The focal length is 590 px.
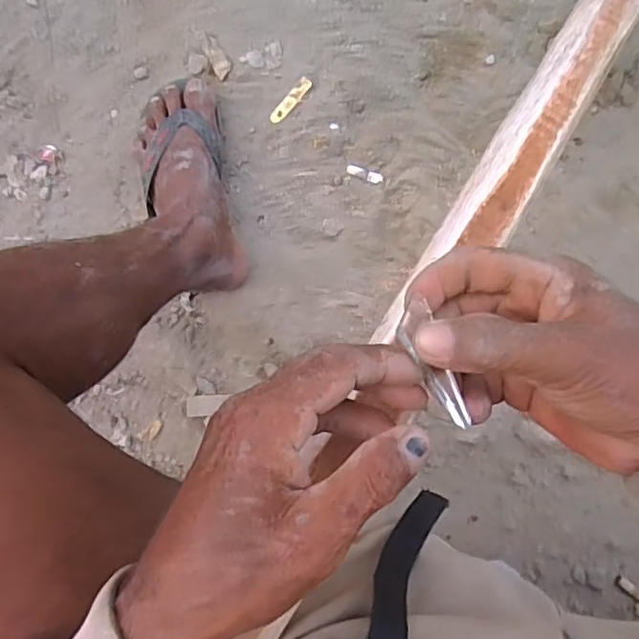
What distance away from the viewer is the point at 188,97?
660 mm

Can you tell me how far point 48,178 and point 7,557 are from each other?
581mm

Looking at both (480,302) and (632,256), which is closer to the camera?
(480,302)

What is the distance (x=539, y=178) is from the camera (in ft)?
1.26

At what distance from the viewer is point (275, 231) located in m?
0.67

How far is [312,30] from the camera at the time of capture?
0.68 meters

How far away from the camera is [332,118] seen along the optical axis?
0.68 metres

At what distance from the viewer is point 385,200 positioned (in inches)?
26.26

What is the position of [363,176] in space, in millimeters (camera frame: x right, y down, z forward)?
(50, -161, 663)

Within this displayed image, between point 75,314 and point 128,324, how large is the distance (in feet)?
0.21

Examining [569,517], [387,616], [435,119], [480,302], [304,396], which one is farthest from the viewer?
[435,119]

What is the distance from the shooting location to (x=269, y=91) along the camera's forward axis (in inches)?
27.01

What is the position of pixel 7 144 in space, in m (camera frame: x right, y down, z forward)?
(-0.390, -0.218, 0.737)

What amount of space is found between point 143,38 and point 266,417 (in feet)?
2.15

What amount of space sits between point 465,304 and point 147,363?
1.549 feet

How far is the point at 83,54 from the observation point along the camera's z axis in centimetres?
73.8

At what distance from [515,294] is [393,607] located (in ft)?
0.65

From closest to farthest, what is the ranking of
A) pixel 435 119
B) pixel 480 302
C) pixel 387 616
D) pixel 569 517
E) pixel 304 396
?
1. pixel 304 396
2. pixel 480 302
3. pixel 387 616
4. pixel 569 517
5. pixel 435 119

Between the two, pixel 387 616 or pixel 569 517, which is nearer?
pixel 387 616

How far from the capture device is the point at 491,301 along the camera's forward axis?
29.2cm

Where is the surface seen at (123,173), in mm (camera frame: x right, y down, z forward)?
(-237, -177, 715)

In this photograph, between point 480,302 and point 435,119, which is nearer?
point 480,302

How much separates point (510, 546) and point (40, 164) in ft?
2.30
